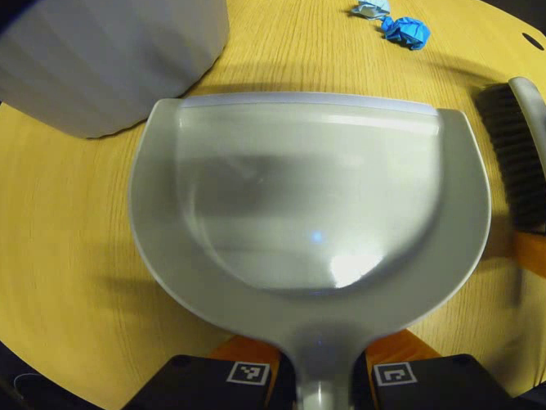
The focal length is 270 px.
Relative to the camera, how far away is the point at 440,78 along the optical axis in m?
0.175

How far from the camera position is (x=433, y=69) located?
17.8 centimetres

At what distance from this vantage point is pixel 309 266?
145 mm

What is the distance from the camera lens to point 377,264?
0.462 ft

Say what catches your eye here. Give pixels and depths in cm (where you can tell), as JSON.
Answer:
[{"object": "grey dustpan", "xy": [309, 194], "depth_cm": 15.2}, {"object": "broom", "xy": [539, 154]}, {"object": "pale garbage bin", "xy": [117, 47]}]

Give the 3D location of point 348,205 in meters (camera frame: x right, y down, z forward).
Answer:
(0.044, 0.000, 0.149)

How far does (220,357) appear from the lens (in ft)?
0.297

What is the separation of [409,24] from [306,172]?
200 millimetres

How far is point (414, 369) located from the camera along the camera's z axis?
6.1 cm

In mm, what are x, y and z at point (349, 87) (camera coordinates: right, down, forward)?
(55, -104, 177)

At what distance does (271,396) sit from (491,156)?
24.1 cm

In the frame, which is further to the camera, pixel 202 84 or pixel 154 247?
pixel 202 84

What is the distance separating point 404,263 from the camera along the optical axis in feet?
0.443

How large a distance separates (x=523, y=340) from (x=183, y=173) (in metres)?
0.328

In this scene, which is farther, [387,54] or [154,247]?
[387,54]

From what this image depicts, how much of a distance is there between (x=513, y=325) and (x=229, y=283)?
23.6 centimetres

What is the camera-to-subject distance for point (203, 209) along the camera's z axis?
0.515 ft
